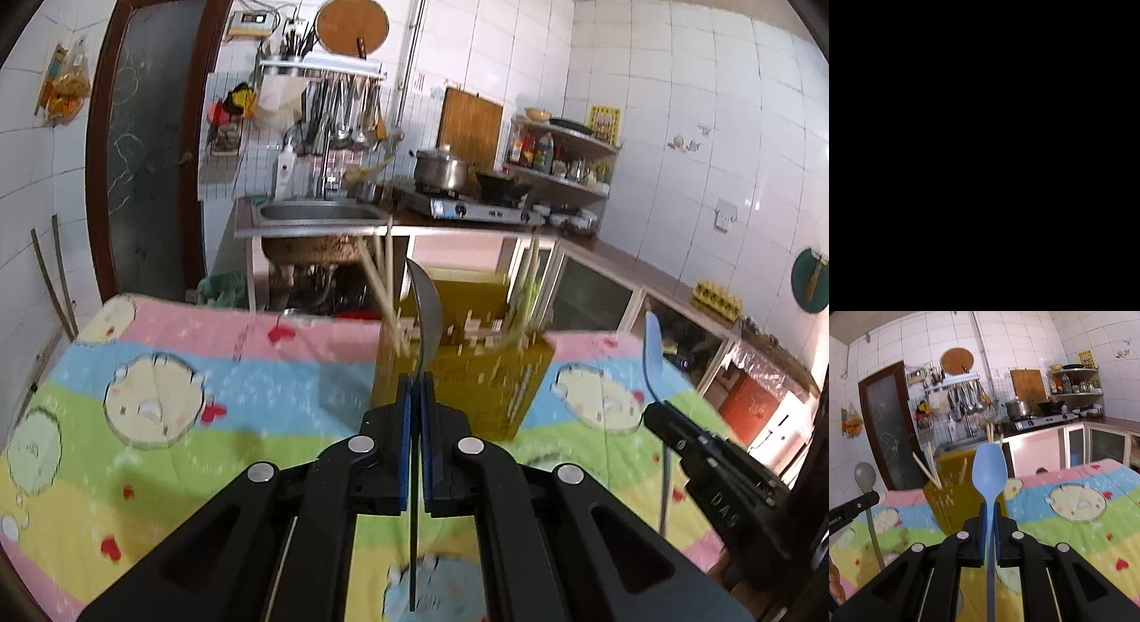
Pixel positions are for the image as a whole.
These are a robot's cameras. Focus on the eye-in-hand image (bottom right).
1. depth from camera for the blue spoon at (989, 473)
Roughly is fine. Tell me briefly.
Approximately 136 mm.
2. Find the distance between the surface at (965, 513) and the camera. Roughly is fine. Answer in a sentence.
It's 280 mm away.
3. the depth at the surface at (1078, 456)? Roughly is fine. Answer in a sentence.
The surface at (1078, 456) sits about 1372 mm away.
4. how far away is the surface at (1044, 551) from the camera in this shot
Roughly is fine. Answer in a sentence.
Its depth is about 68 mm.
5. Give me the depth of the surface at (1029, 398). Roughly is fine. Answer in a sentence.
It's roughly 1609 mm from the lens.
6. Next: the surface at (1068, 416) or the surface at (1060, 531), which is closer to the camera? Tell me briefly.
Going with the surface at (1060, 531).
7. From this vantage point, how far off is the surface at (945, 423)? Roughly is fine. Answer in a sentence.
The depth is 1524 mm.
